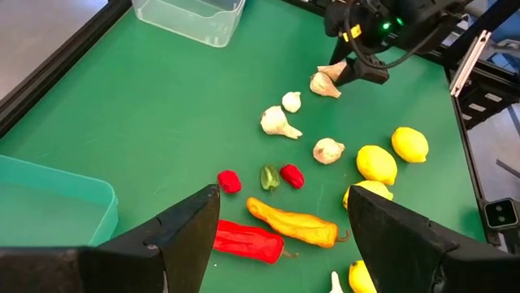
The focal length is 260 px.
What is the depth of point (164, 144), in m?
0.370
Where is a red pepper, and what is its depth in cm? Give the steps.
Pixel: (246, 241)
Edges: (252, 258), (260, 228)
Size in the image = √((260 − 252)² + (258 − 228)²) = 31 px
Real size ≈ 3.5 cm
Distance = focal length × real size / size in the image = 260 × 3.5 / 31 = 29.4 cm
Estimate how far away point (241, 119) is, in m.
0.427
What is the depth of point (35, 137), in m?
0.329
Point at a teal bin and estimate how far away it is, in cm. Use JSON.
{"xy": [58, 203], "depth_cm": 29.5}
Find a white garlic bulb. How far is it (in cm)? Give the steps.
Pixel: (291, 102)
Edges: (291, 92), (291, 112)
Size in the image = 112 − 92 = 20 px
Real size ≈ 3.5 cm
Distance = focal length × real size / size in the image = 260 × 3.5 / 20 = 45.5 cm
